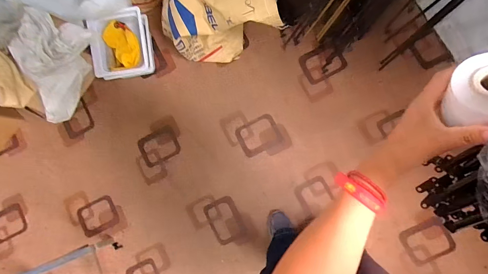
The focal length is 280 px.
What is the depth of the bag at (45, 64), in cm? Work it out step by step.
Opposite edges: (89, 30), (47, 121)
Physical span ≈ 38.0 cm
Span in the image = √((89 - 47)² + (121 - 30)²) = 100 px
Depth = focal length × physical span / span in the image = 280 × 38.0 / 100 = 106.4 cm
